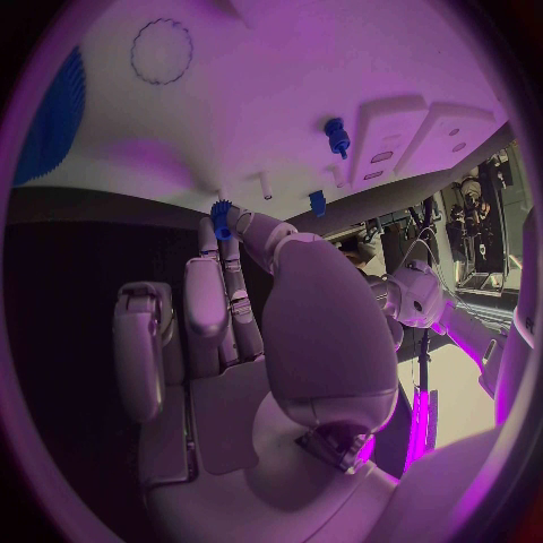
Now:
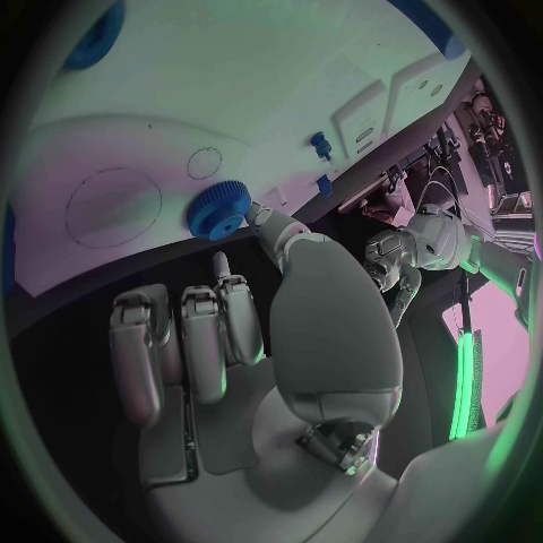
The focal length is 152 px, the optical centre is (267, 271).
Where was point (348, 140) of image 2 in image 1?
[365, 153]
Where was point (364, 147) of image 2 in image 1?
[373, 176]
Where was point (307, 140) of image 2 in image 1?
[321, 122]
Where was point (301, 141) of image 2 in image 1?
[314, 120]
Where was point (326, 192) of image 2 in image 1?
[317, 212]
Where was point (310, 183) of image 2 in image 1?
[301, 194]
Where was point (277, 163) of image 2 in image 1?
[276, 132]
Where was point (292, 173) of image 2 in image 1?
[288, 163]
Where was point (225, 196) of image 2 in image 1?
moved
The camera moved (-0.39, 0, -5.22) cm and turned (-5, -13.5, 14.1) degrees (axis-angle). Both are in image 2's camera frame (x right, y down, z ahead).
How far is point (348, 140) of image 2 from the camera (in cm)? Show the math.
Same point in image 1: (365, 153)
Lens distortion: too large to triangulate
Depth ≈ 12.3 cm
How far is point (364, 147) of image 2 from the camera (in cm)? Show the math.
Same point in image 1: (373, 176)
Lens distortion: too large to triangulate
Depth ≈ 15.2 cm
